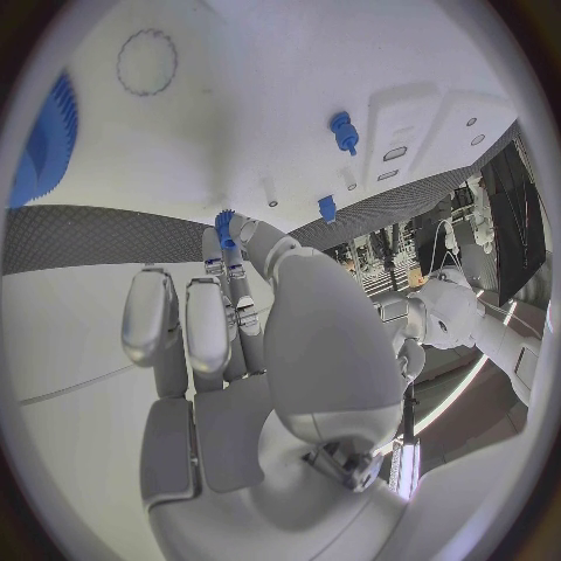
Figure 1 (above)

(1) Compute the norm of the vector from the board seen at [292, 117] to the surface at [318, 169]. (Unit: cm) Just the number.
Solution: 6.0
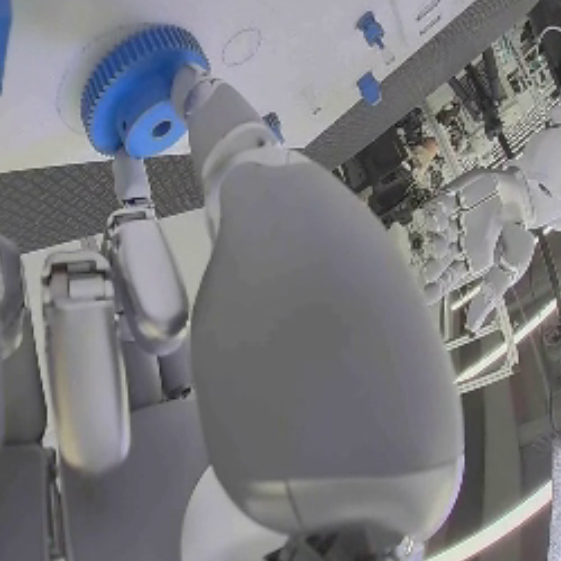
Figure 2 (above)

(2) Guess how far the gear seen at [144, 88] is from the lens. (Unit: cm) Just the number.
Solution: 9.9
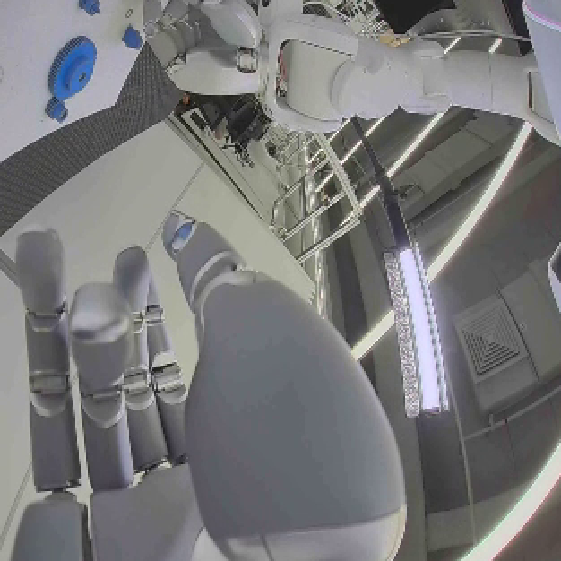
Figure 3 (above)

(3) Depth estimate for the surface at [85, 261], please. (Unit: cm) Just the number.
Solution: 95.8
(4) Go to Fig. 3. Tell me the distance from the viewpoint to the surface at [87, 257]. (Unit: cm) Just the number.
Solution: 96.7
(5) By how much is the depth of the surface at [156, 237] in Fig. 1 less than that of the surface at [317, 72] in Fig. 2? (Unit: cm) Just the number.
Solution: 4.9
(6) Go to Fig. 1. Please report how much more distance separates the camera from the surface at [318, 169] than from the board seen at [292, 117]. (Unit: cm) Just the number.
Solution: 5.3
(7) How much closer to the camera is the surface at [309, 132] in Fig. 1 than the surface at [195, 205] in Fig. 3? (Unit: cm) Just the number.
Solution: 133.6
